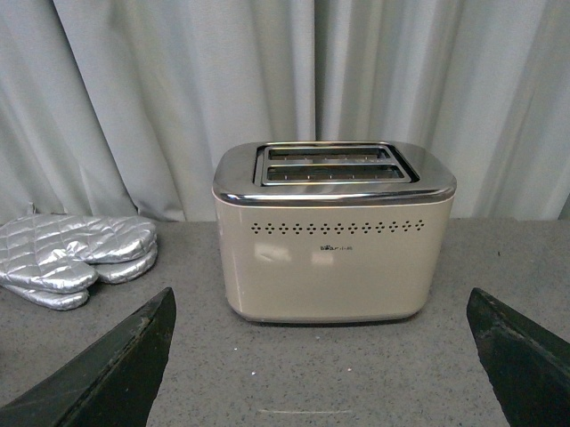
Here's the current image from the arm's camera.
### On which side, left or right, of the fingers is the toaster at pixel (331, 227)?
Right, judging by the image.

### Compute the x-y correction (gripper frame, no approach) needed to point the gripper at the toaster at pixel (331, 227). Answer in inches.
The gripper should go 1.4 inches right and 4.4 inches down.

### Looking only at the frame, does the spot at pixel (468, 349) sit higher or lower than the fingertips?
In the frame, the spot at pixel (468, 349) appears lower than the fingertips.

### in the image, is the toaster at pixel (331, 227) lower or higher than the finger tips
In the image, the toaster at pixel (331, 227) appears higher than the finger tips.

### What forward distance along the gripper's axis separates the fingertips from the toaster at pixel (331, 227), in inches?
The toaster at pixel (331, 227): 8.6 inches.

